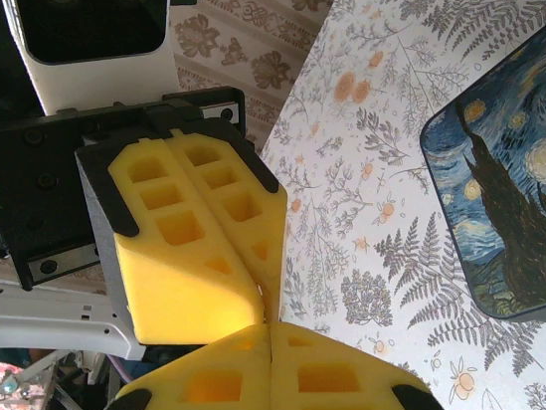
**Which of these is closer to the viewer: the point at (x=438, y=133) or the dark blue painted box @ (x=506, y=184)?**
The dark blue painted box @ (x=506, y=184)

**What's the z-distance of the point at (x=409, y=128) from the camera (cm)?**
Approx. 37.0 cm

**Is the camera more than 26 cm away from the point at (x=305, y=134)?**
Yes

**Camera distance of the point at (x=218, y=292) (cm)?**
Approx. 8.9 cm

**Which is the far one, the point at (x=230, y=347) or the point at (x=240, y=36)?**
The point at (x=240, y=36)

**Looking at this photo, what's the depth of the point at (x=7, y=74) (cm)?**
Approx. 16.4 cm

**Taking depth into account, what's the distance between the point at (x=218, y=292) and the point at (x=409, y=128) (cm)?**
Approx. 32.8 cm

